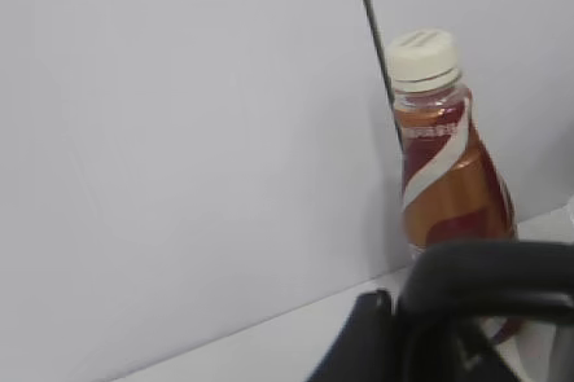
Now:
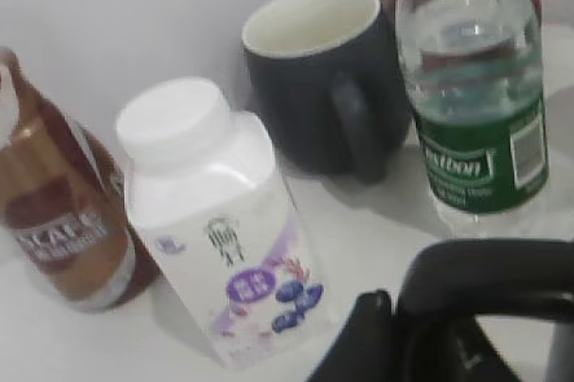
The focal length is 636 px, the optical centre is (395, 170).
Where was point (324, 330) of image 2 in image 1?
out of view
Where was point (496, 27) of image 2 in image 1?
out of view
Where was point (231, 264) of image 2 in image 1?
out of view
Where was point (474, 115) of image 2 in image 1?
out of view
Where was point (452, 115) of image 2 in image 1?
out of view
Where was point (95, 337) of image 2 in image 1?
hidden
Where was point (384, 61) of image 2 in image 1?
out of view
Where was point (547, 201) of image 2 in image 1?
out of view
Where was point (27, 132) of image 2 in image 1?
[465, 162]
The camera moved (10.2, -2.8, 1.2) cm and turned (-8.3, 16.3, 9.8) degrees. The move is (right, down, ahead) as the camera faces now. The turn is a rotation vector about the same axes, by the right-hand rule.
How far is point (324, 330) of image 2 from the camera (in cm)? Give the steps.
Match in image 1: out of view, so can't triangulate
Estimated depth ≈ 29.2 cm
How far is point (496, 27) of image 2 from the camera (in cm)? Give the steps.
Match in image 1: out of view, so can't triangulate
Estimated depth ≈ 24.3 cm
